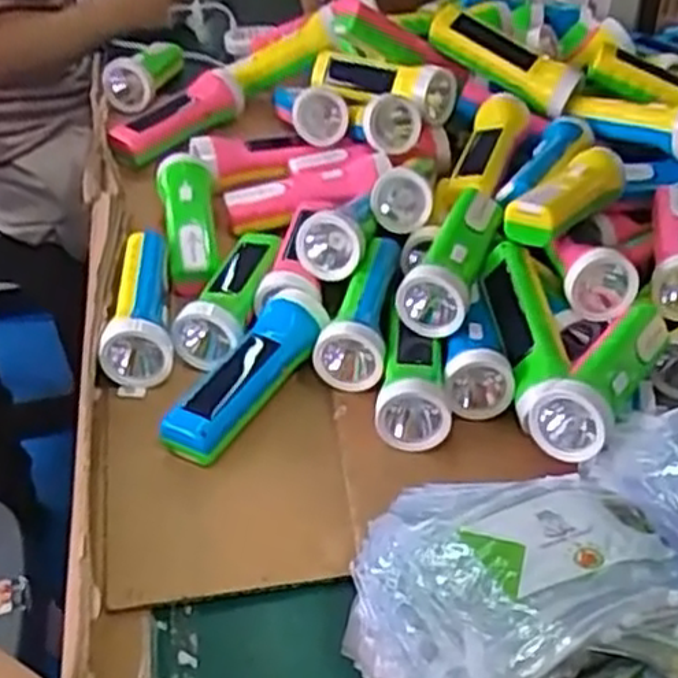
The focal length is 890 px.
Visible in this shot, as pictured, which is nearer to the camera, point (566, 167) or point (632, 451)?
point (632, 451)

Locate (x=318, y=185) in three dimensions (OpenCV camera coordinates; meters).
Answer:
(-0.016, -0.142, 0.909)

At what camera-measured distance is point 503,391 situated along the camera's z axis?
0.661 meters

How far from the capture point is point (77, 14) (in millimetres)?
1382

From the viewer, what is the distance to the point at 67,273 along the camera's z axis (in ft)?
4.622

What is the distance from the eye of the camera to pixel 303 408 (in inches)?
27.66

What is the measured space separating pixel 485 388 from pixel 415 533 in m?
0.175

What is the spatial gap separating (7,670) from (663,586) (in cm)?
32.4

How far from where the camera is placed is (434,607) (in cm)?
46.9

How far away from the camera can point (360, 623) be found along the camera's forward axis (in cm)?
48.7

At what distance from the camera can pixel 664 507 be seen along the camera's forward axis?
1.641 feet

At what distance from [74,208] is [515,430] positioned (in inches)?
34.98

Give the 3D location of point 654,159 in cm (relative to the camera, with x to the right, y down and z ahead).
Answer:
(30.3, -16.6, 86.9)

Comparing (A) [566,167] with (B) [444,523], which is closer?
(B) [444,523]

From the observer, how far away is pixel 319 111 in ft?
3.175

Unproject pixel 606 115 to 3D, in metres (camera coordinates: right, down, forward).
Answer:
(0.264, -0.211, 0.900)

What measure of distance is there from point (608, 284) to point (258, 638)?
0.381 metres

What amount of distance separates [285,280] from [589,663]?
16.48 inches

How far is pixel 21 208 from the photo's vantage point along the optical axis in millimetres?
1346

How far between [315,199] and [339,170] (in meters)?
0.040
